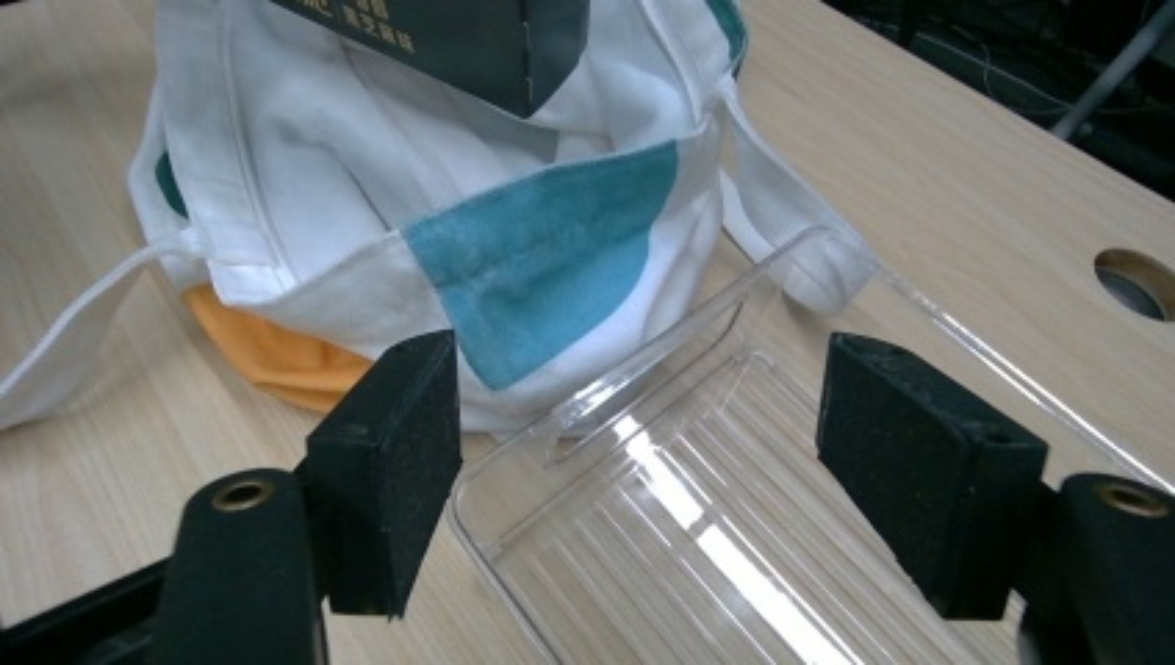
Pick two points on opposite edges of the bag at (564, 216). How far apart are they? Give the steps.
Real size: about 29.0 cm
Edge pixels: (139, 216), (838, 216)
Size in pixels = 838 - 139 = 699 px
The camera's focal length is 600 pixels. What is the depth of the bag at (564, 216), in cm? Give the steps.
Distance = focal length * real size / size in pixels = 600 * 29.0 / 699 = 24.9 cm
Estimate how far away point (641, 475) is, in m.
0.23
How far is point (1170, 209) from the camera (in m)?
0.35
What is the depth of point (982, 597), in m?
0.07
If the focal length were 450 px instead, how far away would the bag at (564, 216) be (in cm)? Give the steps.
Distance = focal length * real size / size in pixels = 450 * 29.0 / 699 = 18.7 cm
